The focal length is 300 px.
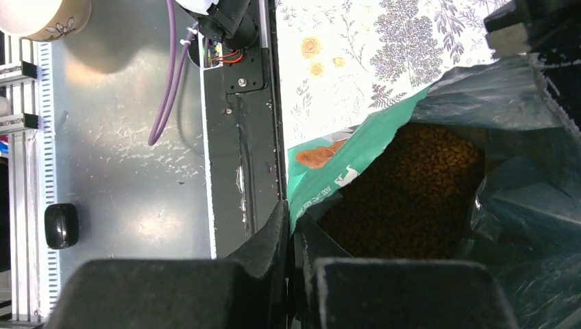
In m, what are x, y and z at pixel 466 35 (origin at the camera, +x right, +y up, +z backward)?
(0.258, 0.197, -0.436)

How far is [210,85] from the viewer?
523 millimetres

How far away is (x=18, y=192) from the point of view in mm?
613

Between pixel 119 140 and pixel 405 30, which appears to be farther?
pixel 119 140

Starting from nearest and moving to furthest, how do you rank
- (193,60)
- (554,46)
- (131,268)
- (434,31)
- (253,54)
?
(131,268), (554,46), (434,31), (253,54), (193,60)

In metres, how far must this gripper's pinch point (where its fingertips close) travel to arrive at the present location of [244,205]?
0.366

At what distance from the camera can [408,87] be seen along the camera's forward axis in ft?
1.487

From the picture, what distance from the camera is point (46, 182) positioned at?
599 mm

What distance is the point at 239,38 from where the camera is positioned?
47.0 centimetres

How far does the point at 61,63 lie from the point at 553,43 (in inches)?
30.64

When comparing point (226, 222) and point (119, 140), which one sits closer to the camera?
point (226, 222)

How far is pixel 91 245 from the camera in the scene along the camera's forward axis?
1.870ft

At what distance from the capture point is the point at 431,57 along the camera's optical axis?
0.446 m

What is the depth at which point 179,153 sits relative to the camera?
1.751 feet

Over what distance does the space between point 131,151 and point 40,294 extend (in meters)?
0.353

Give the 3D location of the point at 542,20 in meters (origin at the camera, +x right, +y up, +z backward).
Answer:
(0.057, 0.034, -0.067)

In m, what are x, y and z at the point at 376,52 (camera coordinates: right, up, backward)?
(0.131, 0.182, -0.464)

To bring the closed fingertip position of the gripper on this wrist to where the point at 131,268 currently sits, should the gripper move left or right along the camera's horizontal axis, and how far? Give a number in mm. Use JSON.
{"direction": "left", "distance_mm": 18}

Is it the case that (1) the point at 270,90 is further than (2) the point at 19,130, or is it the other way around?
(2) the point at 19,130

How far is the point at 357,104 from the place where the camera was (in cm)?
46.9

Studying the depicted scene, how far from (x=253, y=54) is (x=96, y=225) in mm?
442

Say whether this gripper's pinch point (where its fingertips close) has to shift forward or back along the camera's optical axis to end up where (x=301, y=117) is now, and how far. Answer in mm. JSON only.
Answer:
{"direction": "forward", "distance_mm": 338}

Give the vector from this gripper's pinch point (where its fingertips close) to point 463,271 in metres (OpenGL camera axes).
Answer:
(0.020, 0.007, 0.116)

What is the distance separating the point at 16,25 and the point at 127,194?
13.68 inches

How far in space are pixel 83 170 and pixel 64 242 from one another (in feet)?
0.460

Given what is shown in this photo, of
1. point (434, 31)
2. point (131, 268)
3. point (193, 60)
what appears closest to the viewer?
point (131, 268)

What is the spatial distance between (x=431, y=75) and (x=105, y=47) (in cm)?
60.3
